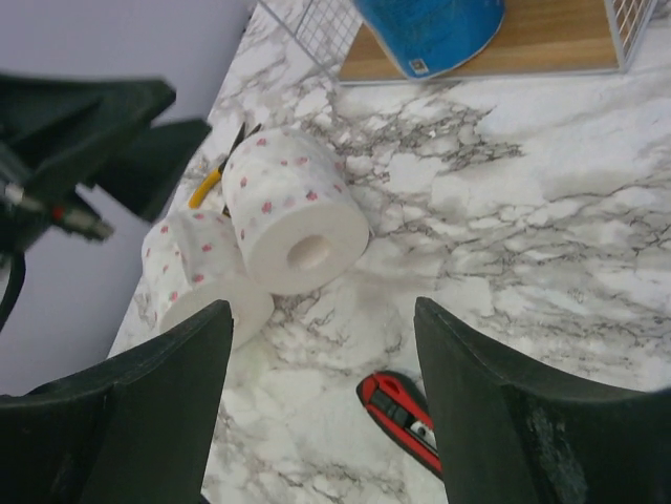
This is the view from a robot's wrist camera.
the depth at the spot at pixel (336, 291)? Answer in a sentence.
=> From the lens, the spot at pixel (336, 291) is about 38.9cm away.
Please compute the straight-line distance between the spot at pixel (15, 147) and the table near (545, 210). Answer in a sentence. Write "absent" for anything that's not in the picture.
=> distance from the spot at pixel (15, 147) to the table near (545, 210) is roughly 31.7cm
